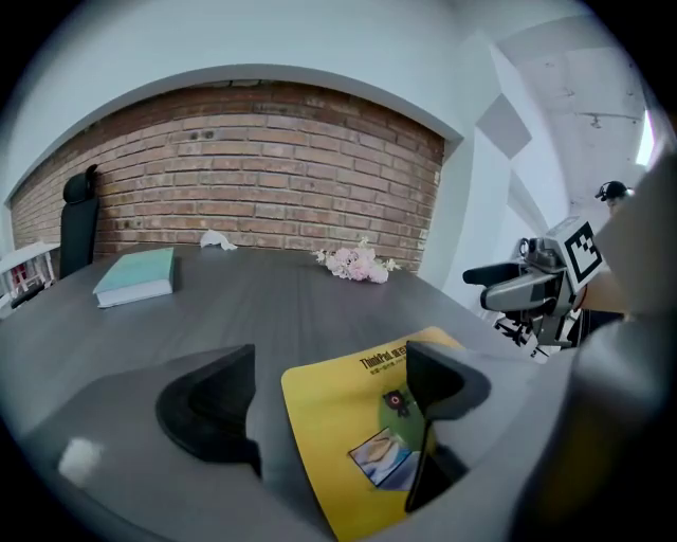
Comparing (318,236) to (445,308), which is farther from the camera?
(318,236)

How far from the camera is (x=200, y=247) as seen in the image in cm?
51.9

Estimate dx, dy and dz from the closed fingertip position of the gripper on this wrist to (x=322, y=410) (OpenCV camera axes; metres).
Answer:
(-0.020, 0.086, 0.015)

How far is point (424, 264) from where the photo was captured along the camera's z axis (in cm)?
80.8

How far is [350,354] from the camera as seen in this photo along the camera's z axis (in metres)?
0.20

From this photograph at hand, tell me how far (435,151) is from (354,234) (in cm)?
62.0

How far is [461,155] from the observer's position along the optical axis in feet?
1.78

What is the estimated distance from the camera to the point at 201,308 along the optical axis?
22.7cm

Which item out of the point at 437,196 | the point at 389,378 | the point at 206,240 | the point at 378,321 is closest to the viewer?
the point at 389,378

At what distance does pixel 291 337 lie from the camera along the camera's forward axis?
217mm

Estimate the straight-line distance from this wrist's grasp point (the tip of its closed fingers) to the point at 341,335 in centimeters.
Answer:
13.6

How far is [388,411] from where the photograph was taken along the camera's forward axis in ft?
0.42

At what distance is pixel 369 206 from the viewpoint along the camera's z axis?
0.66 m

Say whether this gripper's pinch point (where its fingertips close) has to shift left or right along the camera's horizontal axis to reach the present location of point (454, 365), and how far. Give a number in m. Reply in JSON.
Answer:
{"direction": "right", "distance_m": 0.049}

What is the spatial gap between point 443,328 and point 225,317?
402 millimetres

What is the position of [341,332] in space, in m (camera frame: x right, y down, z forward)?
(0.010, 0.103, 0.241)

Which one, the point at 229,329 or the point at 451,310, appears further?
the point at 451,310

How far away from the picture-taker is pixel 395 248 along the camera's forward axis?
30.03 inches

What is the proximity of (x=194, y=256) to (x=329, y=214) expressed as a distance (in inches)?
20.51

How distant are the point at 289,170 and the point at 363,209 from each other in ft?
1.11

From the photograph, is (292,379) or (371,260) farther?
(371,260)

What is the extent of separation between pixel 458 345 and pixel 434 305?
149mm

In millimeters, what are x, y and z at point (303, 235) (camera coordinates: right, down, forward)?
(-129, -131, 637)

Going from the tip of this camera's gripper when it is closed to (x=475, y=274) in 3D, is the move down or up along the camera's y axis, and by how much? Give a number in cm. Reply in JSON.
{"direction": "up", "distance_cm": 4.1}

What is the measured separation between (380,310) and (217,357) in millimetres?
295

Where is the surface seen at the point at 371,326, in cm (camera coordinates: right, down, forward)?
(6.5, 10.3, 26.4)

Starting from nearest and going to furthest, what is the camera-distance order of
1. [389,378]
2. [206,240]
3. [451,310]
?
[389,378]
[451,310]
[206,240]
